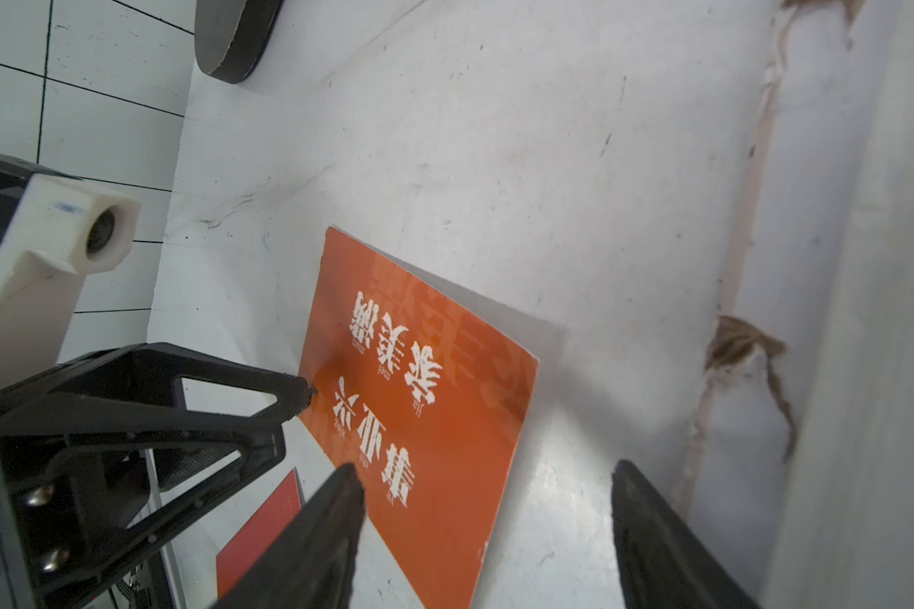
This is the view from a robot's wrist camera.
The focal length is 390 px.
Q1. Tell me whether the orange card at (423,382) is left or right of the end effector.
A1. Left.

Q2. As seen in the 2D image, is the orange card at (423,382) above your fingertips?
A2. Yes.

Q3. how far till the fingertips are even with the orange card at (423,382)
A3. 52 millimeters.

